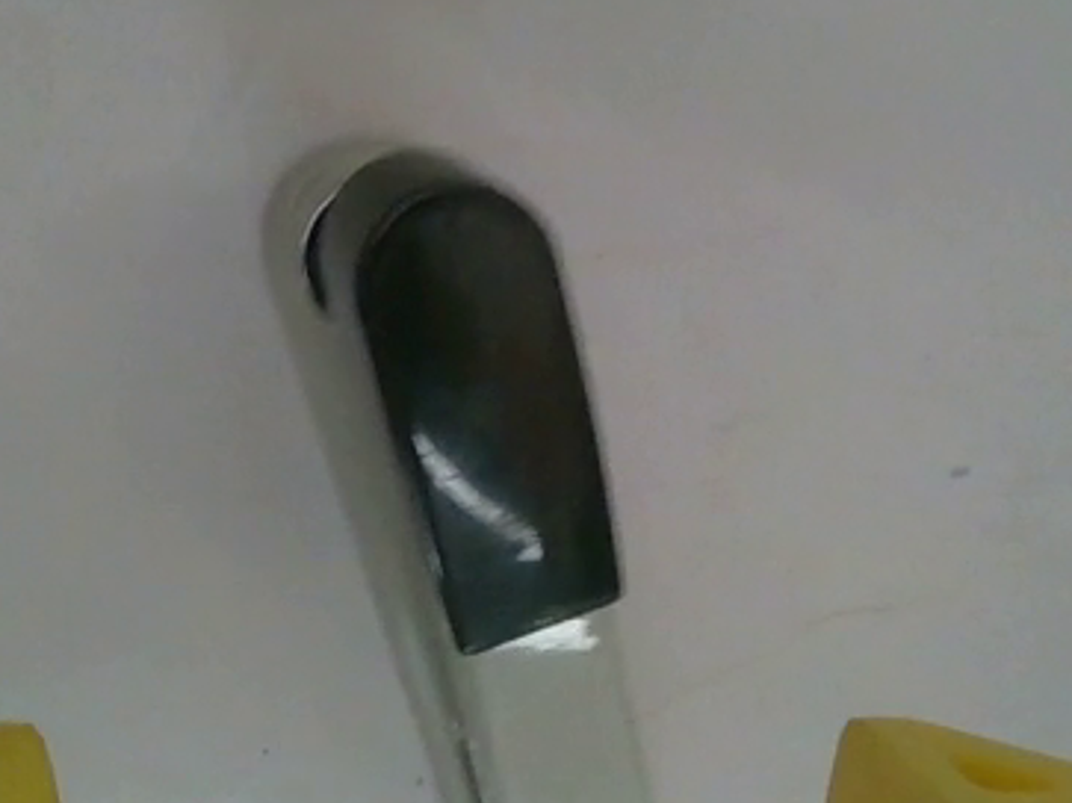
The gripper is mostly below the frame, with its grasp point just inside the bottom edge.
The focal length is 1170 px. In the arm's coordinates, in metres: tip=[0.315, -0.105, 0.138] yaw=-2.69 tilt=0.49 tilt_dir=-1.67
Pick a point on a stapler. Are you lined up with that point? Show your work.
Stapler: pixel (482, 586)
Spot straight below the gripper: (267, 527)
Offset right in the image ≈ 0.022 m
Offset up in the image ≈ 0.000 m
Image right, in the arm's axes = (cos(yaw), sin(yaw)) = (cos(-2.69), sin(-2.69)) = (-0.900, -0.436)
Image up, in the arm's axes = (-sin(yaw), cos(yaw)) = (0.436, -0.900)
Move = offset right * image right + offset up * image up = 0.022 * (-0.900, -0.436) + 0.000 * (0.436, -0.900) = (-0.020, -0.010) m
Goal = tip + move = (0.315, -0.105) + (-0.020, -0.010) = (0.295, -0.115) m
Distance to move = sqrt((-0.020)^2 + (-0.010)^2) = 0.022 m
Lined up (within 0.02 m)? 0.022 >= 0.02, so no
